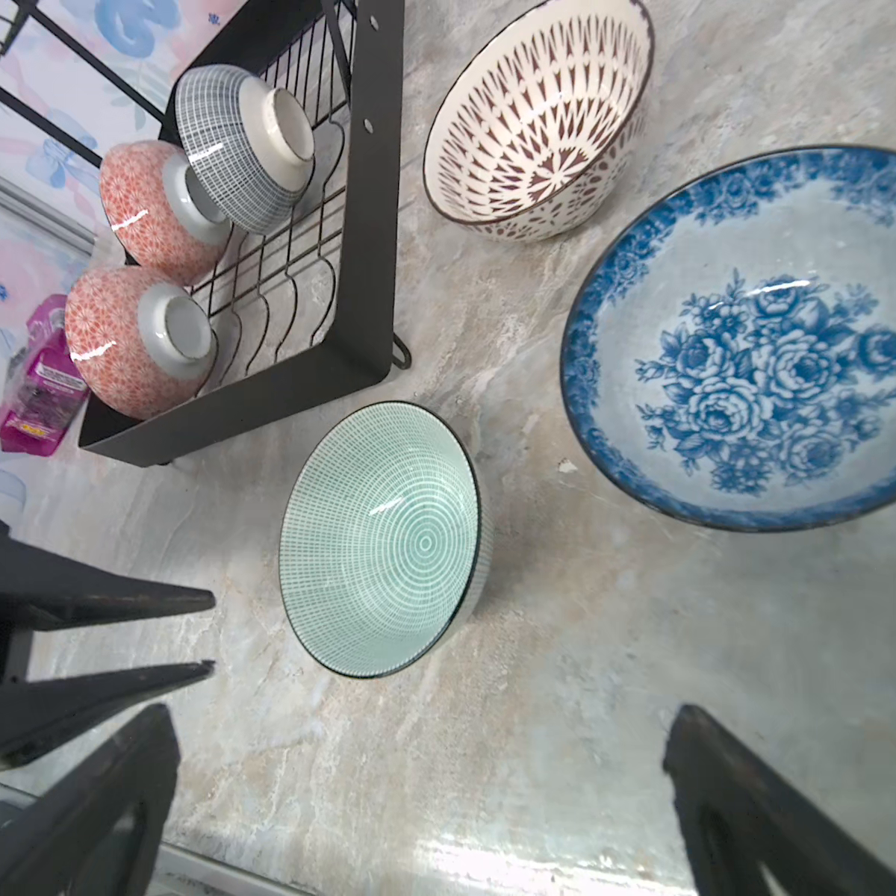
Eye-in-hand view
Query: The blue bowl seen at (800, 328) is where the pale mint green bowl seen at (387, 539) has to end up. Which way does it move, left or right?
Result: right
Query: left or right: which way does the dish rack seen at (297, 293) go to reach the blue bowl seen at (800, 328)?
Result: right
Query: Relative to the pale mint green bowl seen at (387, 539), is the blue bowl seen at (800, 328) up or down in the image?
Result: up
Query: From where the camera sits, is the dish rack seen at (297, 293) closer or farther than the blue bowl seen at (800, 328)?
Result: farther
